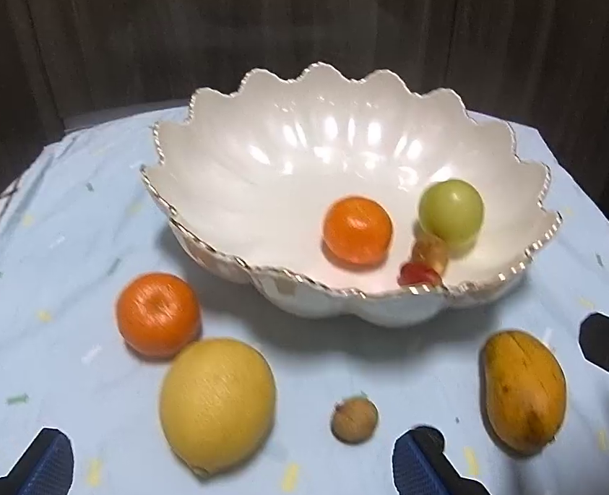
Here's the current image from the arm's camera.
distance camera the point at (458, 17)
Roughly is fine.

approximately 57 centimetres

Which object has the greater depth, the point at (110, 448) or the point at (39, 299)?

the point at (39, 299)

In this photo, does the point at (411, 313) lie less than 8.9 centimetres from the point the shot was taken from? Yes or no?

no

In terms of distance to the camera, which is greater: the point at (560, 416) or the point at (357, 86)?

the point at (357, 86)

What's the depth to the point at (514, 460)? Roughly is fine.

approximately 20 centimetres

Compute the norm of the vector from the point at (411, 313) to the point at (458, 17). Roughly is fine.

approximately 55 centimetres

